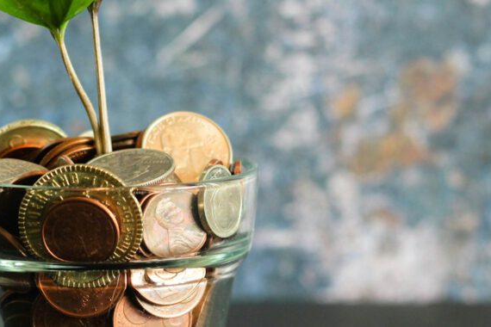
[request] Between the copper coin at (83, 296) and the silver coin at (136, 165), what's the distance? Use cm.
[reply] 4 cm.
[request] Determine the physical width of the gold coin at (87, 188). Use cm.
[reply] 3 cm.
[request] How far does the copper coin at (83, 296) extend at its longest? Use cm.
[reply] 2 cm.
[request] If you measured the silver coin at (136, 165) with a tape, what would you get along its longest side? Use cm.
[reply] 2 cm.
[request] how far away is the gold coin at (87, 188) from the camera in this shot
Use cm.
[reply] 32 cm.
